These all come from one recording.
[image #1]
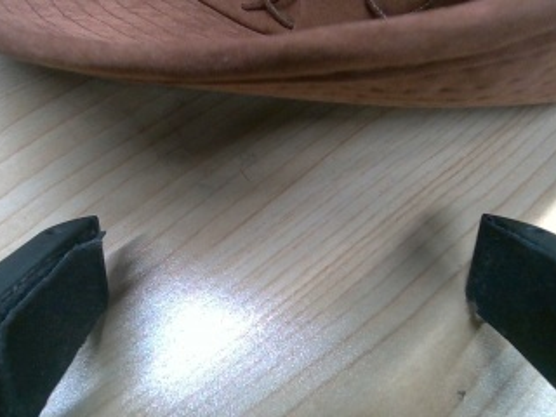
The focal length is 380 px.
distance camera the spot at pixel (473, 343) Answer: 122mm
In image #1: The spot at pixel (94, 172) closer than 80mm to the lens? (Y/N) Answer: N
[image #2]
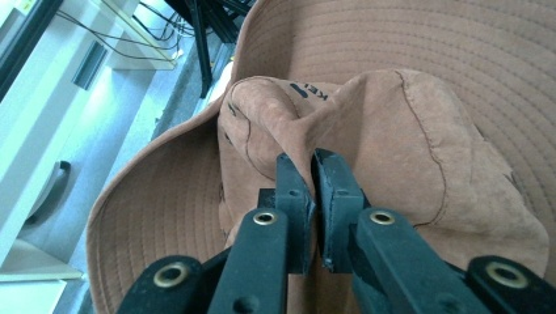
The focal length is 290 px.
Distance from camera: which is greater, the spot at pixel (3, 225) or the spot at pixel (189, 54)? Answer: the spot at pixel (189, 54)
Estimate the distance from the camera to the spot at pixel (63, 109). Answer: 1174mm
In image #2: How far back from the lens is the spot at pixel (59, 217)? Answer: 1526mm
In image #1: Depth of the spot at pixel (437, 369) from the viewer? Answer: 118mm
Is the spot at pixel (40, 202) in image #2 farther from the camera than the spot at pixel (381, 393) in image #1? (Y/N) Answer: Y
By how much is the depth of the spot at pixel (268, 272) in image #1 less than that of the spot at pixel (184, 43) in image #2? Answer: 1502mm
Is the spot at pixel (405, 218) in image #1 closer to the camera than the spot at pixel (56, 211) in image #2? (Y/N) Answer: Y
